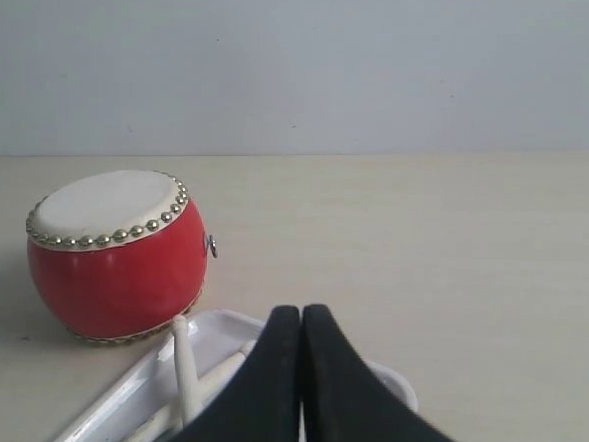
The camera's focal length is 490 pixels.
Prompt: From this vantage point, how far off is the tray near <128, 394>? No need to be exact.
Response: 14 inches

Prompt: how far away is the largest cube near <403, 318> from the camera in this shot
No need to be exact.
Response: no largest cube visible

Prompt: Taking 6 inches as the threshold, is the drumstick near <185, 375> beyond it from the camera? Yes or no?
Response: yes

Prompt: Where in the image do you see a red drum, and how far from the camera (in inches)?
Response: <118, 256>, 14 inches

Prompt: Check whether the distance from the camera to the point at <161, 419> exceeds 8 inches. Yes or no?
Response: yes

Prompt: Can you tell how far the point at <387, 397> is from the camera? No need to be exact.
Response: 3 inches

